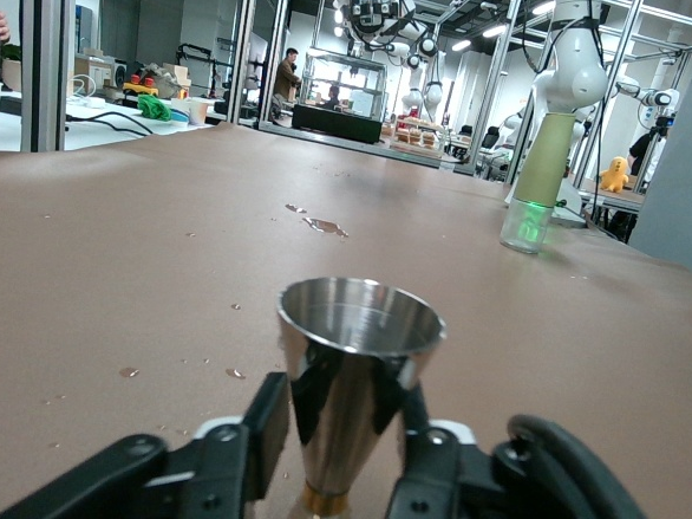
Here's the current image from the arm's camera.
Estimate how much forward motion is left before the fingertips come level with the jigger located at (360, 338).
About 0.5 cm
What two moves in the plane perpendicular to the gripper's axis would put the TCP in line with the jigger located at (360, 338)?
0.7 cm right, 2.6 cm up
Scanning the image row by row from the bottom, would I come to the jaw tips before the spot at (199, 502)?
No
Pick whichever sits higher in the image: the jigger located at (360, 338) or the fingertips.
The jigger located at (360, 338)
